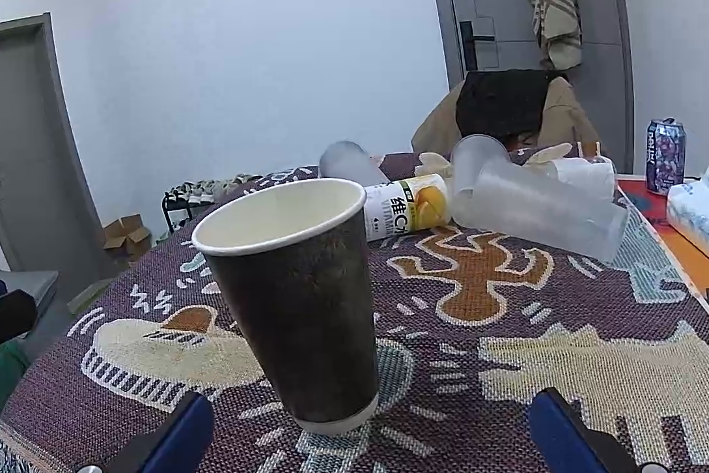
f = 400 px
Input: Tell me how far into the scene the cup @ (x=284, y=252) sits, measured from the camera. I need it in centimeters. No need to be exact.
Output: ~16 cm
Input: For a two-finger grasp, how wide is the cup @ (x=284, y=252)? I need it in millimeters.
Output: ~69 mm
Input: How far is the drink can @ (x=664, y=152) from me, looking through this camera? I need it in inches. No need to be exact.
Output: ~17 in
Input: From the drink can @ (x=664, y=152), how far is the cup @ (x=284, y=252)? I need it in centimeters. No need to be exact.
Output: ~57 cm
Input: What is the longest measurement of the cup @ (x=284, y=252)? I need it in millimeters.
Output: ~133 mm
